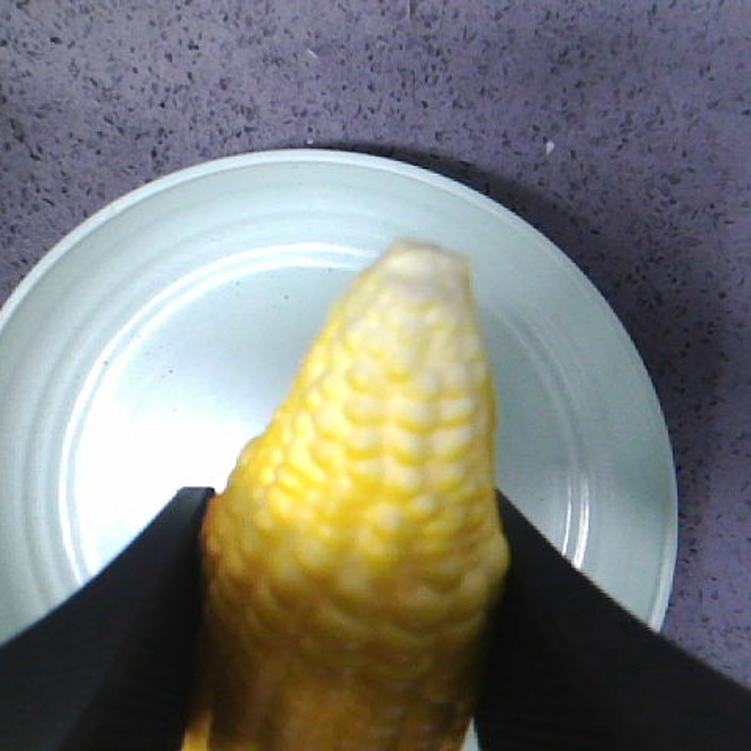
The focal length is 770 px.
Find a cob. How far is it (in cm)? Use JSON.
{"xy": [359, 554], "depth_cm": 8.7}
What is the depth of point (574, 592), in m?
0.087
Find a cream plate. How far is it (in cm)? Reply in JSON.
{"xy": [149, 343], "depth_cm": 22.8}
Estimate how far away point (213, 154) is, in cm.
23.4
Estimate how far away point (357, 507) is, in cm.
8.7
